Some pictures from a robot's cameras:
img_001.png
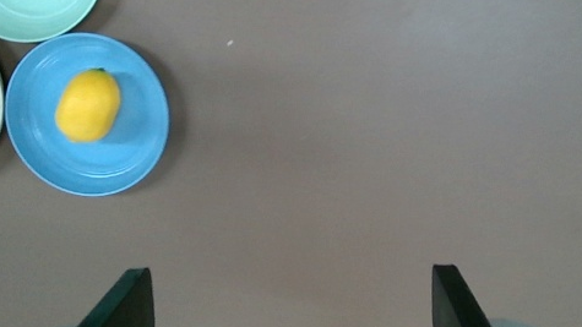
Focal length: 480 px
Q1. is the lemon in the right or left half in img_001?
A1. left

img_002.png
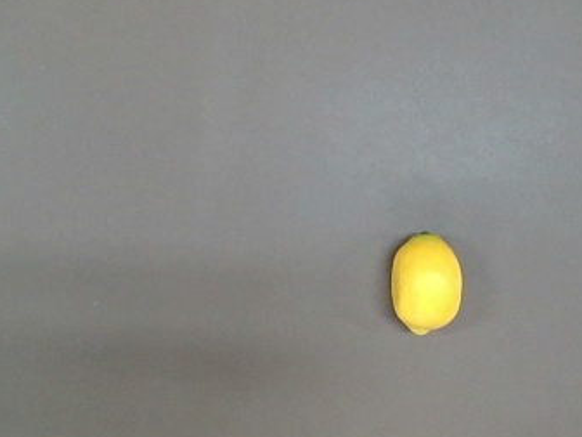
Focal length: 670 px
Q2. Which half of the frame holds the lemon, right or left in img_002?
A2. right

